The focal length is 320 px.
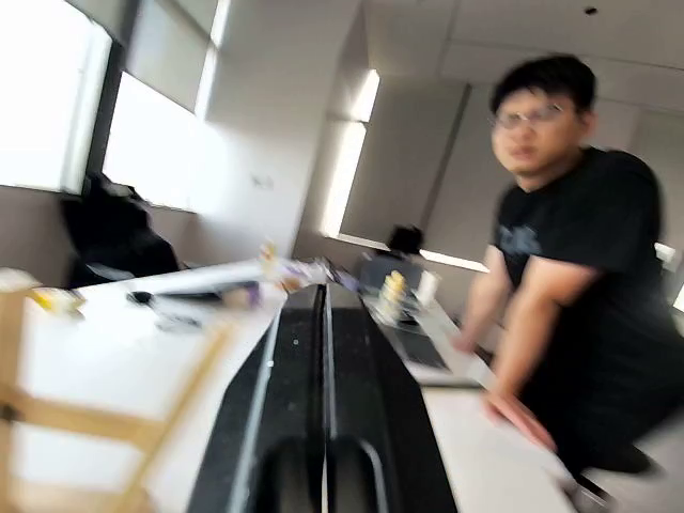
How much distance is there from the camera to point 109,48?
69.80 inches

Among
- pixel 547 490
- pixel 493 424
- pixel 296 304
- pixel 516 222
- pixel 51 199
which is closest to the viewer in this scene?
pixel 296 304

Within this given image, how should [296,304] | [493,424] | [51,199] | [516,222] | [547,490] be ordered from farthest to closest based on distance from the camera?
1. [51,199]
2. [516,222]
3. [493,424]
4. [547,490]
5. [296,304]

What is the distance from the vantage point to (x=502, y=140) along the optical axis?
79.5cm

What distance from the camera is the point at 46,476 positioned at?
0.347m

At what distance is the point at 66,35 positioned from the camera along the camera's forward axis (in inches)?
62.65

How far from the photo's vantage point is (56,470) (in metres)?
0.358

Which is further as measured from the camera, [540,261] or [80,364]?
[540,261]

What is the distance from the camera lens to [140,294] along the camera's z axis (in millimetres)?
896

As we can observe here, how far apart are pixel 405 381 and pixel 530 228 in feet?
2.948

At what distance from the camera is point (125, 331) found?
2.377 ft

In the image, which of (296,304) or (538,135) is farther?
(538,135)

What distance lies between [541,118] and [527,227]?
0.824ft

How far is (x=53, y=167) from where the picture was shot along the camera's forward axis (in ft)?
5.673

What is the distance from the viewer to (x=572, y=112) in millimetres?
727

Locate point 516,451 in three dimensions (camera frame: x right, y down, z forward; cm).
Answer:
(34.6, 32.9, 60.6)

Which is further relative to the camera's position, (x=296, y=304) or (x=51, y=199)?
(x=51, y=199)

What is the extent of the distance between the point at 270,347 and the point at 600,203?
0.876 meters

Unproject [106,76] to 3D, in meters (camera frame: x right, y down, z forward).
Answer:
(-1.256, -1.112, 1.804)

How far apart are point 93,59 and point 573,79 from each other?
7.264 ft

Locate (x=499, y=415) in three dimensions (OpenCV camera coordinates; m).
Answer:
(0.365, 0.303, 0.704)

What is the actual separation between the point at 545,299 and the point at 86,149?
2268mm

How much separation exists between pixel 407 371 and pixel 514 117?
0.908 metres
